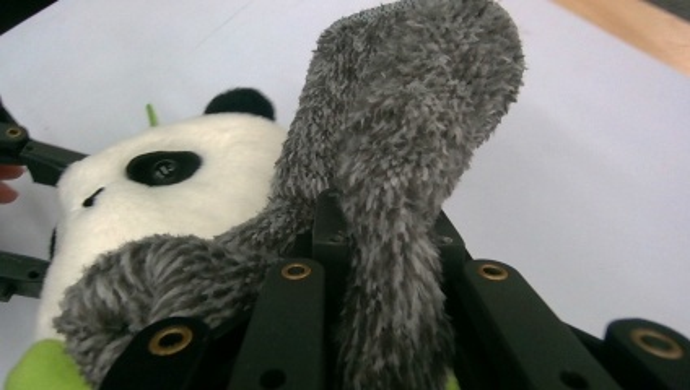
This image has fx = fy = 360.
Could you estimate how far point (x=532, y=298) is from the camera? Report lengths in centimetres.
~6.4 centimetres
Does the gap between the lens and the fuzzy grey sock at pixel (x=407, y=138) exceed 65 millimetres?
Yes
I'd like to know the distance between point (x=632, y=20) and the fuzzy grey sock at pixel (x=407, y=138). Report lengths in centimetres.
~31.4 centimetres
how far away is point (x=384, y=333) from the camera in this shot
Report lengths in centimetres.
~6.9 centimetres
